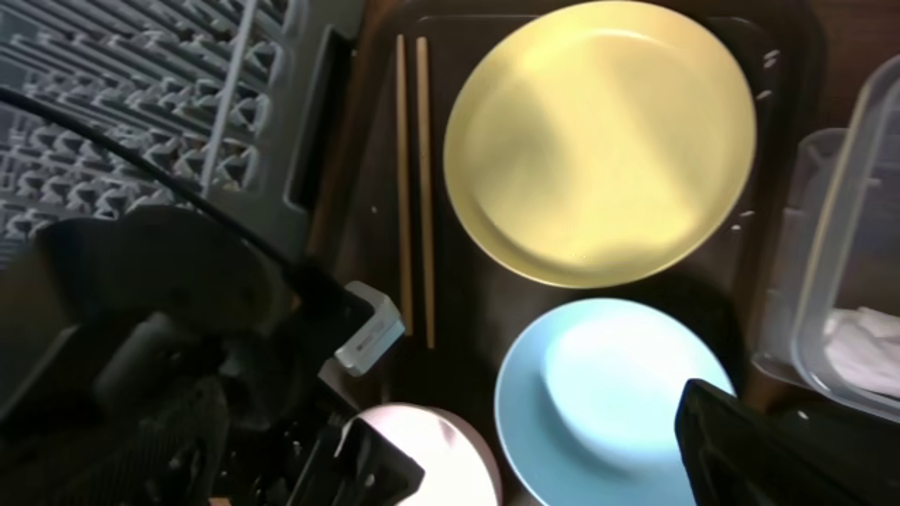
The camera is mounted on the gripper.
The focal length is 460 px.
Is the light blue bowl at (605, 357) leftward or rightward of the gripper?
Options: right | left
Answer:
right
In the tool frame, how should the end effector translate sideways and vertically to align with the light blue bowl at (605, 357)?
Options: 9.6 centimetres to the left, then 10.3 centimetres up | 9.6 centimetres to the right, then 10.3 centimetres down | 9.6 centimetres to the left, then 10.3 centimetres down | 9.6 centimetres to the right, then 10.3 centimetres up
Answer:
9.6 centimetres to the right, then 10.3 centimetres down
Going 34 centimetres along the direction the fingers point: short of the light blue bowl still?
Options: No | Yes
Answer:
No
